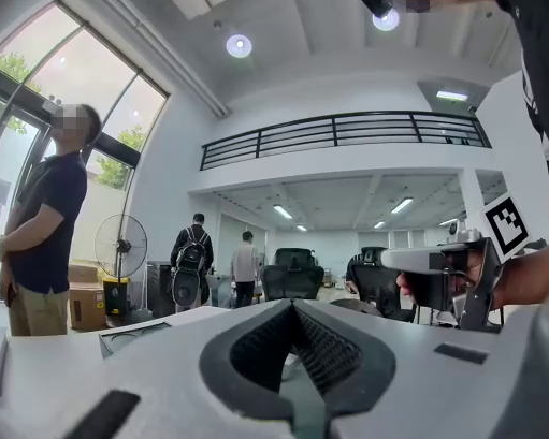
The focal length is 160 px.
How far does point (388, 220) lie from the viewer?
5.091m

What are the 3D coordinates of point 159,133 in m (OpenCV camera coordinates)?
(-2.499, -1.827, 2.893)

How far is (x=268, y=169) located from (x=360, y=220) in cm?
411.7

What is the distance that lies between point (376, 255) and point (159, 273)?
2.936 m

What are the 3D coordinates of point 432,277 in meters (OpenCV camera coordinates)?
(0.188, 0.071, 0.136)

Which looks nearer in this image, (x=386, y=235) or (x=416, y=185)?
(x=416, y=185)

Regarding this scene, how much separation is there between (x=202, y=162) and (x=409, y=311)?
16.236 ft

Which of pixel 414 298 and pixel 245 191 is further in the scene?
pixel 245 191

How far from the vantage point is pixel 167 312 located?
2227 mm

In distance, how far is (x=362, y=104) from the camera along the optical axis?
2.711 m

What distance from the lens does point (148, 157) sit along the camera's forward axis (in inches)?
107.78

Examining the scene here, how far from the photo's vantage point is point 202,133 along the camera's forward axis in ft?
13.186

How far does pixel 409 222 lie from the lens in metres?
4.947

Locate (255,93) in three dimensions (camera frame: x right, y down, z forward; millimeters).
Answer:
(-618, -3581, 3951)

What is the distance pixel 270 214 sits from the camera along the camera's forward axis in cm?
613.9

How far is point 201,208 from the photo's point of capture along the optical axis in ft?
13.516

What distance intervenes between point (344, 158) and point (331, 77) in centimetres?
266.5

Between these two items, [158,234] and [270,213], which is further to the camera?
[270,213]

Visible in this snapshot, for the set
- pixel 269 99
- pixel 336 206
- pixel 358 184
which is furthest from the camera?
pixel 336 206

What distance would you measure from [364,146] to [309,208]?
9.766 feet

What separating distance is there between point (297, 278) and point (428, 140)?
3.483 metres

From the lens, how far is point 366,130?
259.7 cm

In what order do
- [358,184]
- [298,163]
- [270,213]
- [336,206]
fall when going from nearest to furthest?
[298,163]
[358,184]
[336,206]
[270,213]
